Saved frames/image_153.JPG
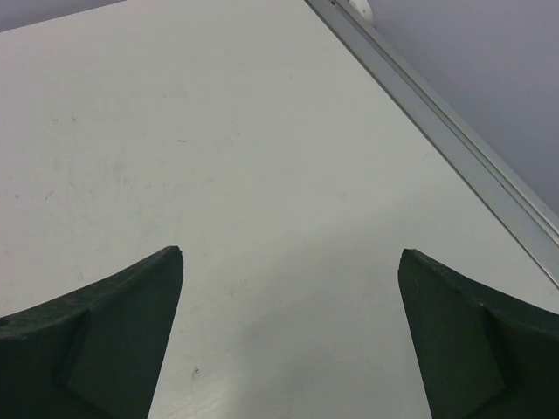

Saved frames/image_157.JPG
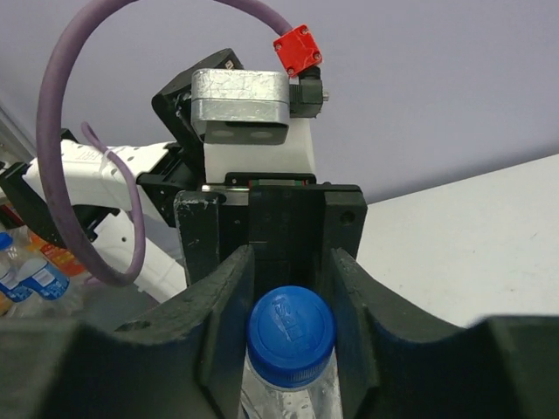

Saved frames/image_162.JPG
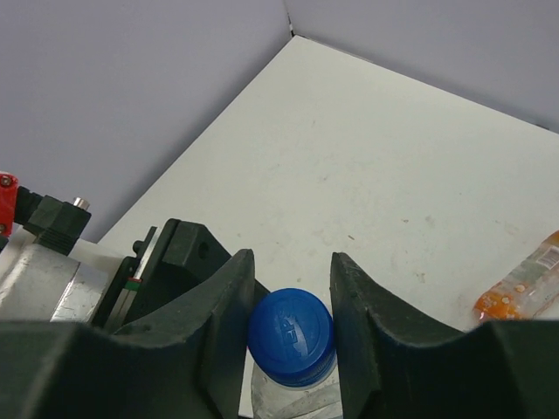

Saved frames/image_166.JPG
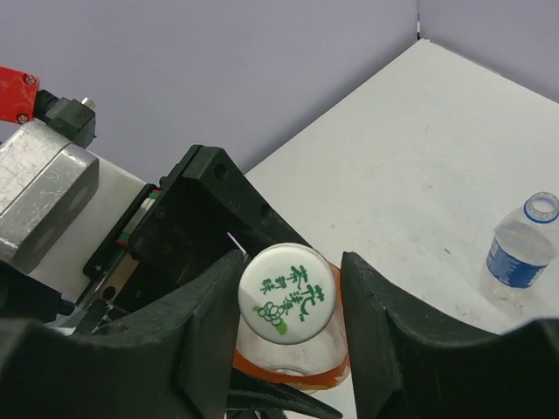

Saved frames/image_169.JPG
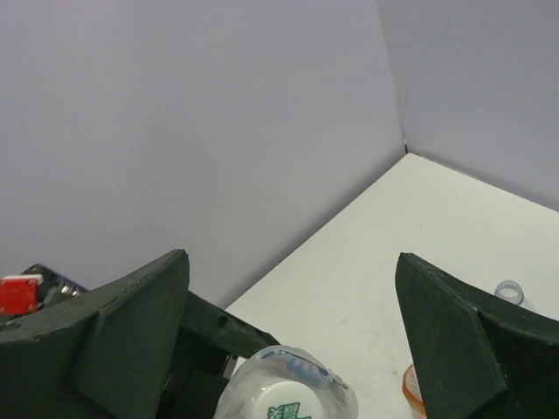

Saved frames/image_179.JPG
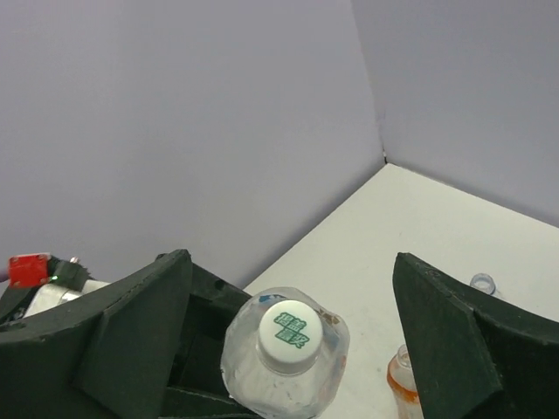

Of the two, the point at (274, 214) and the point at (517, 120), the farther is the point at (274, 214).
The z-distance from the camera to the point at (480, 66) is 65.7 cm.
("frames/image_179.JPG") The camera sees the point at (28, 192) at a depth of 57.9 cm.
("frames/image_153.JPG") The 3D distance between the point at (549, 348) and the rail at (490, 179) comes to 26.3 cm.
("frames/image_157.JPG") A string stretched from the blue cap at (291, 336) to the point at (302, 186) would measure 9.9 cm.
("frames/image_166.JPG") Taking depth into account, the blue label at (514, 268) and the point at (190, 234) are 40.6 cm apart.
